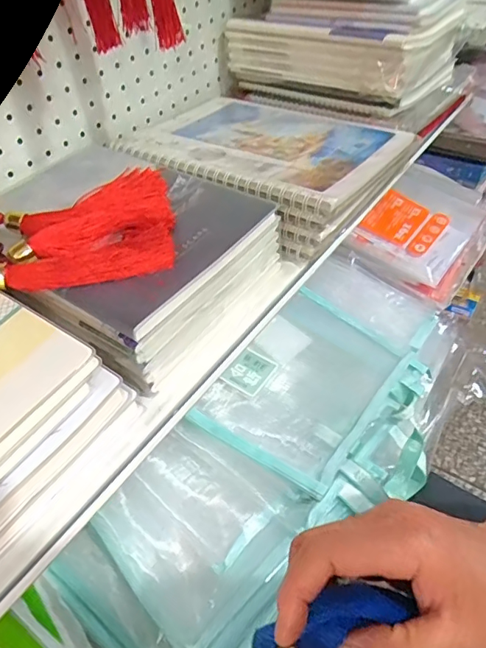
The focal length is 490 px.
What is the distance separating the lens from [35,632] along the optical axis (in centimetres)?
41.4

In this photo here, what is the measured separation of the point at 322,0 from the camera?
0.62 m

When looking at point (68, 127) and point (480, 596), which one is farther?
point (68, 127)

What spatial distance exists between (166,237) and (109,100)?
280 millimetres

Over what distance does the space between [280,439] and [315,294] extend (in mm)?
235

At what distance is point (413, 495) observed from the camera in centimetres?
55.4

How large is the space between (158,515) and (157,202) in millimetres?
312

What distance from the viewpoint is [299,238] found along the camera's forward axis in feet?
1.56

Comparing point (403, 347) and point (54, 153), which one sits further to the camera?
point (403, 347)

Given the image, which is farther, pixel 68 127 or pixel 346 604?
pixel 68 127

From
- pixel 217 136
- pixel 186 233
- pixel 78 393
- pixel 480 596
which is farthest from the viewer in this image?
pixel 217 136

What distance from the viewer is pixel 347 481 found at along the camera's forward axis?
1.626 feet

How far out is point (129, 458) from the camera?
365 millimetres

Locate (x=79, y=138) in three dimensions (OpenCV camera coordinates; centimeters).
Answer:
(-18.7, -21.1, 55.7)

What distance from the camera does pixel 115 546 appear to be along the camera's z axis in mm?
486

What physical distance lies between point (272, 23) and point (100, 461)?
591mm

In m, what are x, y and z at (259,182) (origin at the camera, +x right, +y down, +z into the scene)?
(0.016, -0.136, 0.467)

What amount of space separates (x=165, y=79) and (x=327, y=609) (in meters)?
0.62

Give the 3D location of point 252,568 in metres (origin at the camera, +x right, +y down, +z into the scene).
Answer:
(0.008, 0.225, 0.450)

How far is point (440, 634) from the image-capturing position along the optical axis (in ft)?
0.68

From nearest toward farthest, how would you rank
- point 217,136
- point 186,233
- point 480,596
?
1. point 480,596
2. point 186,233
3. point 217,136

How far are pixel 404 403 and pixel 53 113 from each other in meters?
0.50

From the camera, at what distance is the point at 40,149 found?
526 millimetres
